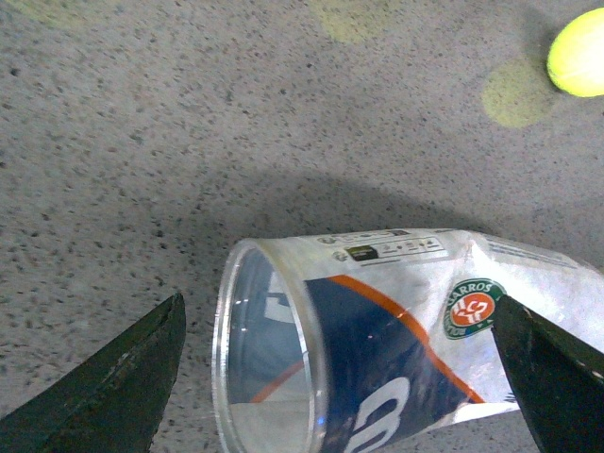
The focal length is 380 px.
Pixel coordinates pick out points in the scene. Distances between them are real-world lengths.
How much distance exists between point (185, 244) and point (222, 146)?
5.0cm

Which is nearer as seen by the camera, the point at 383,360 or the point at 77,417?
the point at 77,417

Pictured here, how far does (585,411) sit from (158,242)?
0.14 m

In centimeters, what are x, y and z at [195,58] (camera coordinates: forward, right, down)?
(17.7, -5.0, -8.2)

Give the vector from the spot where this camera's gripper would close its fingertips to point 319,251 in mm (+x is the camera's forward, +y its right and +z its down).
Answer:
(17, -3, -15)

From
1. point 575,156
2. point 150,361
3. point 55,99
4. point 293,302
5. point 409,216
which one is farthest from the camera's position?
point 575,156

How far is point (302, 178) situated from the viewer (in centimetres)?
19.2

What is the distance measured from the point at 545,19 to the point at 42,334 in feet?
1.52

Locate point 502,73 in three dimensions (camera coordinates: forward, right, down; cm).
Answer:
(30.5, 16.4, -13.0)

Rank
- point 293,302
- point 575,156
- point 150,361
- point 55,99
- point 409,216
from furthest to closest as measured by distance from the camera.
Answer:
point 575,156
point 409,216
point 55,99
point 293,302
point 150,361

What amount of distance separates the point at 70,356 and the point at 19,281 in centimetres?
3.1

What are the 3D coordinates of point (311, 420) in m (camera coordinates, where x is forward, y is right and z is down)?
(0.097, 0.003, 0.049)

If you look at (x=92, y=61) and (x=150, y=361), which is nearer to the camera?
(x=150, y=361)

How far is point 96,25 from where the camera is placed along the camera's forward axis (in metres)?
0.16

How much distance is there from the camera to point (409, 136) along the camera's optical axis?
0.772 feet

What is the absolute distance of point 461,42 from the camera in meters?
0.29

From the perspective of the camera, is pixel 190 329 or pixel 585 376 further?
pixel 190 329

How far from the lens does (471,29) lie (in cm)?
29.7

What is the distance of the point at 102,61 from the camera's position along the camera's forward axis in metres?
0.16

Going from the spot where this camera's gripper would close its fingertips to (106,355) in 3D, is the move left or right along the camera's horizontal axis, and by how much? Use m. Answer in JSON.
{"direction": "left", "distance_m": 0.048}

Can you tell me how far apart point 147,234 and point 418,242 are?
10.5 centimetres

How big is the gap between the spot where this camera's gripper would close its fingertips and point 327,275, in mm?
13

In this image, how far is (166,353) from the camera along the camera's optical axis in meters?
0.09

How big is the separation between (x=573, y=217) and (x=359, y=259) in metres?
0.28

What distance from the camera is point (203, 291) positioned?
0.513ft

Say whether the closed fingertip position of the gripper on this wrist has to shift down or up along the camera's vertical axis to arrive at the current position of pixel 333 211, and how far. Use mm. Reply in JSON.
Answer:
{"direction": "up", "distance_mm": 32}

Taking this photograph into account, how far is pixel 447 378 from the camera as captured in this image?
0.13 m
